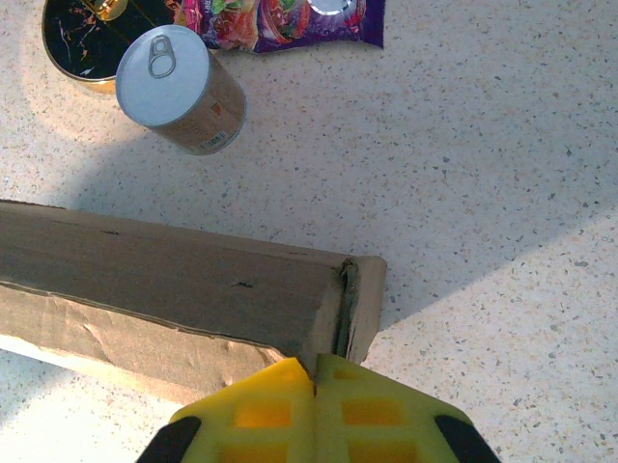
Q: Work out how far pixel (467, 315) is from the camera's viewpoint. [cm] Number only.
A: 25.0
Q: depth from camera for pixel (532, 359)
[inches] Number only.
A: 9.3
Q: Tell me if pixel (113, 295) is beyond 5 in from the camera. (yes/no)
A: no
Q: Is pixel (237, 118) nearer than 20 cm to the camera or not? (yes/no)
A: no
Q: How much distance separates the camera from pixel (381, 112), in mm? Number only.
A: 285
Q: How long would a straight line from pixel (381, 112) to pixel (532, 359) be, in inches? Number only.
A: 7.8
